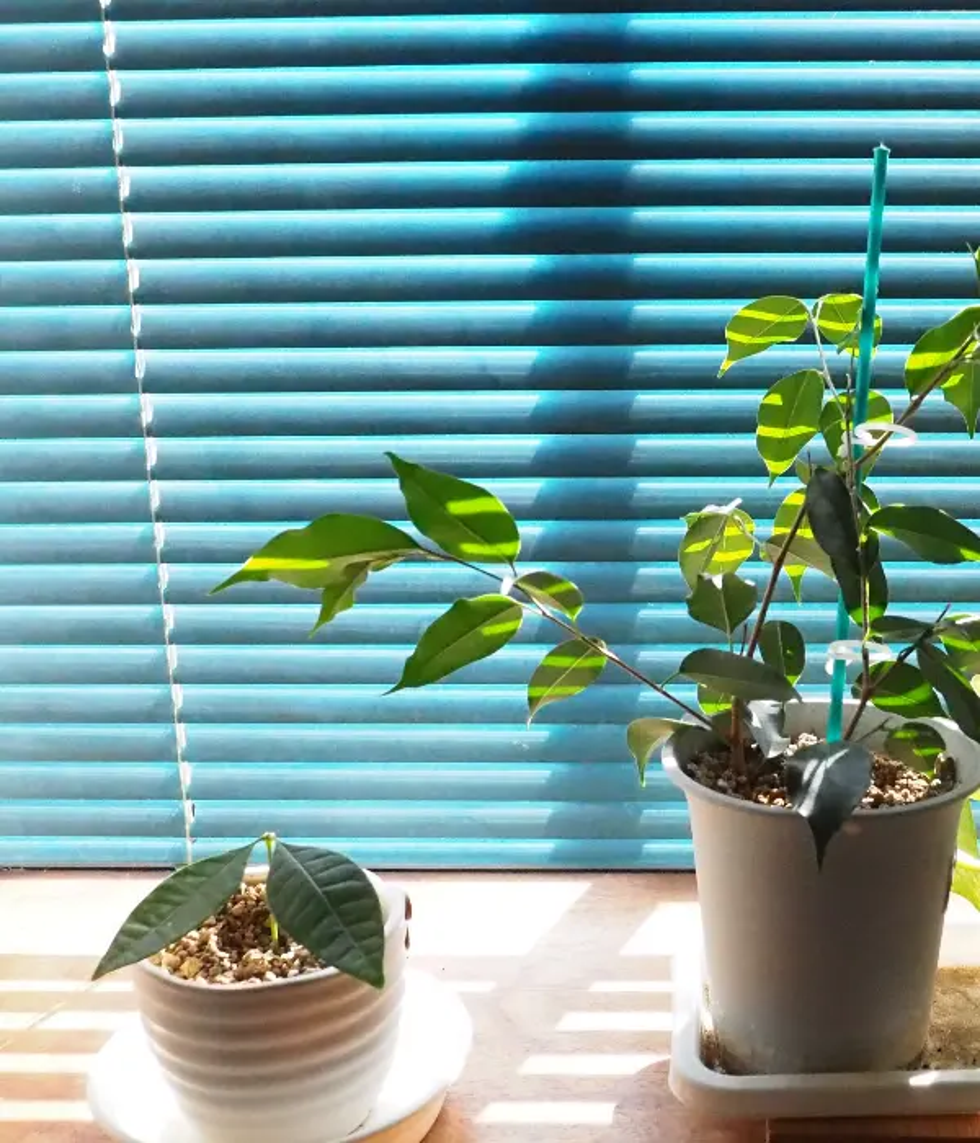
farther from camera: point 632,66 than the white round pot at 280,1045?
A) Yes
B) No
Answer: A
Measure point 632,66 to the white round pot at 280,1045, straight line.
A) 45cm
B) 13cm
C) 84cm
D) 25cm
Answer: A
How far from the camera would you say the plant stem at 582,637 is?
A) 247cm
B) 129cm
C) 67cm
Answer: C
Camera-to-point 463,353 range?
A) 86cm
B) 178cm
Answer: A
Tell me the distance between the camera and point 348,80.
A) 129cm
B) 83cm
Answer: B
